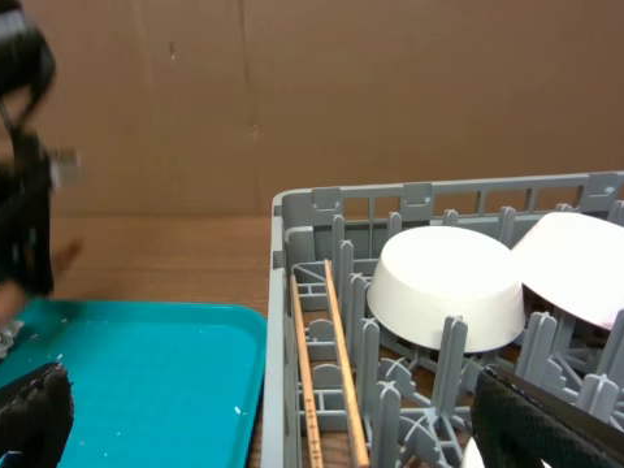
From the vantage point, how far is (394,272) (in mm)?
315

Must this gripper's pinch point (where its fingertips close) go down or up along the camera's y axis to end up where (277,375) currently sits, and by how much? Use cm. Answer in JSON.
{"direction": "down", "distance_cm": 3.5}

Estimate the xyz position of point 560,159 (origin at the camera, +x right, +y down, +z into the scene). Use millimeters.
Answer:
(319, -97, 574)

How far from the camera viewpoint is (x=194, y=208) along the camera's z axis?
637 millimetres

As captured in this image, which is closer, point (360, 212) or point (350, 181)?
point (360, 212)

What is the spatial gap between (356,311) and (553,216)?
173mm

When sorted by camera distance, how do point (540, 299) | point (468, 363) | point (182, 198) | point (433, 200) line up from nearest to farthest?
point (468, 363), point (540, 299), point (433, 200), point (182, 198)

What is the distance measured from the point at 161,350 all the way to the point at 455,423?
0.793 ft

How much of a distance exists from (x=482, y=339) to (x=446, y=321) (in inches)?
1.78

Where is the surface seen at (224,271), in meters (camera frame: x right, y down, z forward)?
(-0.104, 0.044, 0.491)

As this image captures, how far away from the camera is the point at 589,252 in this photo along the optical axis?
0.312 metres

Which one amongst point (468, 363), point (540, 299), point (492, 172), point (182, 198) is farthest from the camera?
point (182, 198)

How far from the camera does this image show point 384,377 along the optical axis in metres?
0.309

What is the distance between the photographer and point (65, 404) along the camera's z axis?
0.290 ft

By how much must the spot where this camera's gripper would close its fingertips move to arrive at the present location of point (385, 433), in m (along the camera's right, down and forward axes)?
(0.047, 0.068, 0.126)

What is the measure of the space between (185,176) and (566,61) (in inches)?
20.07

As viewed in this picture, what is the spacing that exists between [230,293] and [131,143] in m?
0.305

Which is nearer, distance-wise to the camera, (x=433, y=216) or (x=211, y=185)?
(x=433, y=216)

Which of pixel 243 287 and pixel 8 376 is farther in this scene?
pixel 243 287

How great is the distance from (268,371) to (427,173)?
445 mm

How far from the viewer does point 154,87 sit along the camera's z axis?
1.842 feet

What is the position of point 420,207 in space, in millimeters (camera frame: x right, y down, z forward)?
(110, -27, 447)

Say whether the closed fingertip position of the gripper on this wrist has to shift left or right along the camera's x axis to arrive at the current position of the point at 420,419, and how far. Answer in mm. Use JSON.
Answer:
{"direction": "right", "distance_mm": 78}

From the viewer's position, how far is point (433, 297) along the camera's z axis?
0.958 feet

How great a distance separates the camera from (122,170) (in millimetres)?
618

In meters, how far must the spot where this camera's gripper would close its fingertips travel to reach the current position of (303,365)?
0.230

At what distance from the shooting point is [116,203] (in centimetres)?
64.3
